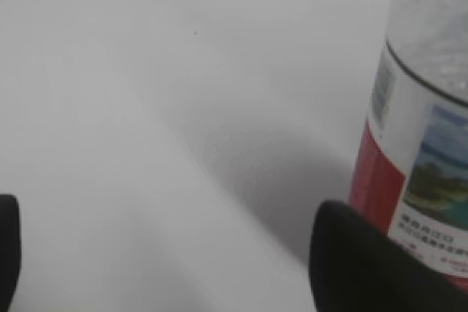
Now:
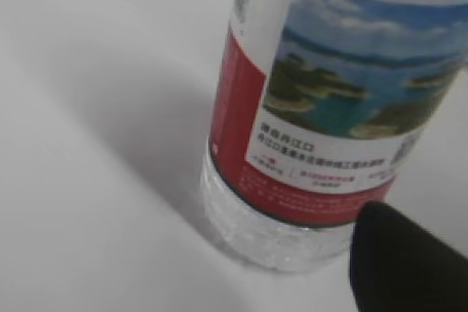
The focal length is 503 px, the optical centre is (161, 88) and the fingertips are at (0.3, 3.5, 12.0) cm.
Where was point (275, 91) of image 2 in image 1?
[414, 190]
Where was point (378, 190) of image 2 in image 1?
out of view
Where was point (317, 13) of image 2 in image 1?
[453, 136]
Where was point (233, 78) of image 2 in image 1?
[372, 170]
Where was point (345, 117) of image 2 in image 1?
out of view
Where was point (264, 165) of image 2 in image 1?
[404, 248]
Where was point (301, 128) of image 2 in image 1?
[440, 223]
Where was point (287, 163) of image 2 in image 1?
[427, 250]
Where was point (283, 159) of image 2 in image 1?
[423, 246]
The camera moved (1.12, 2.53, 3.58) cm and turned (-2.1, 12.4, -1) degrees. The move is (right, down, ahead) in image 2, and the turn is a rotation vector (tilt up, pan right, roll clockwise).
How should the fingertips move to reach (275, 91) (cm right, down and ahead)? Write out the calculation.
In image 1: (414, 190)
Lens distortion: small
With the camera's turn undone = (414, 190) rotated by (2.1, -12.4, 1) degrees = (287, 167)
Shift in y = 167 - 91 = 76 px
Pixels from centre = 167 - 88 = 79 px
Depth = (focal length * move down - pixels from centre * move ahead) / shift = (503 * 2.53 - 79 * 3.58) / 76 = (1272.59 - 282.82) / 76 = 989.77 / 76 = 13.0 cm
Right of the camera = (x - centre x) * depth / focal length = (275 - 161) * 13.0 / 503 = 2.9 cm
Down from the camera = (y - centre y) * depth / focal length = (91 - 88) * 13.0 / 503 = 0.1 cm
Offset = (right, down, depth) - fingertips = (2.9, 0.1, 13.0) - (0.3, 3.5, 12.0) = (2.6, -3.4, 1.0) cm
Between the fingers? no
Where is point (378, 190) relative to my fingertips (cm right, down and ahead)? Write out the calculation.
In image 1: out of view, so can't triangulate
Estimated depth: about 15.3 cm
Right of the camera = (x - centre x) * depth / focal length = (378 - 161) * 15.3 / 503 = 6.6 cm
Down from the camera = (y - centre y) * depth / focal length = (190 - 88) * 15.3 / 503 = 3.1 cm
Offset = (right, down, depth) - fingertips = (6.6, 3.1, 15.3) - (0.3, 3.5, 12.0) = (6.3, -0.4, 3.3) cm
Between the fingers? no
